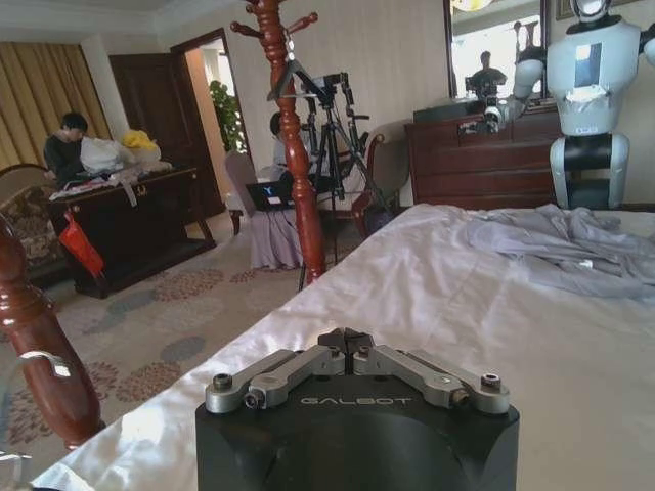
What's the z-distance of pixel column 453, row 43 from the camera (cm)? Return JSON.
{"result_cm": 304.3}

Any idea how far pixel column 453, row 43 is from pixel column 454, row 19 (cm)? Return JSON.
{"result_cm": 16.0}

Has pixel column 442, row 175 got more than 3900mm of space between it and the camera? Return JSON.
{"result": false}

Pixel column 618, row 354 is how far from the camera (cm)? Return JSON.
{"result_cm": 66.4}

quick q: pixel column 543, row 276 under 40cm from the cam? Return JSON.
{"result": false}

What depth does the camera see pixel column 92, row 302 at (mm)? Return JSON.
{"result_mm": 3023}

